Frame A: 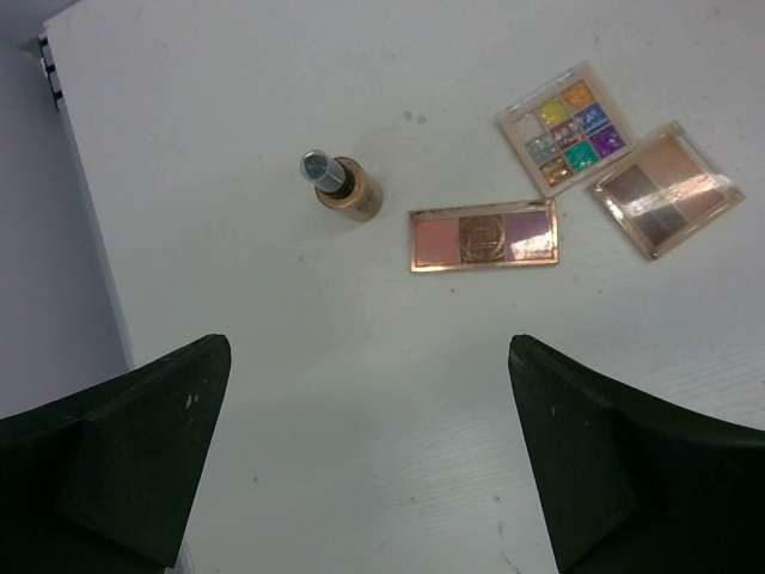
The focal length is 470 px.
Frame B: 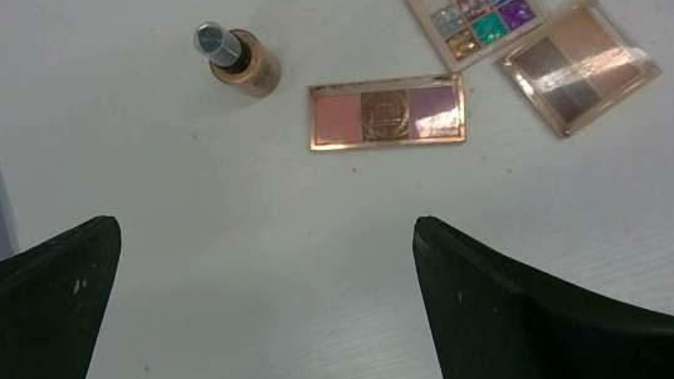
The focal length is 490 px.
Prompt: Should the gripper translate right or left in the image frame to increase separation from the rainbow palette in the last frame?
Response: left

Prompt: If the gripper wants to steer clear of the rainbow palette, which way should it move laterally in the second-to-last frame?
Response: left

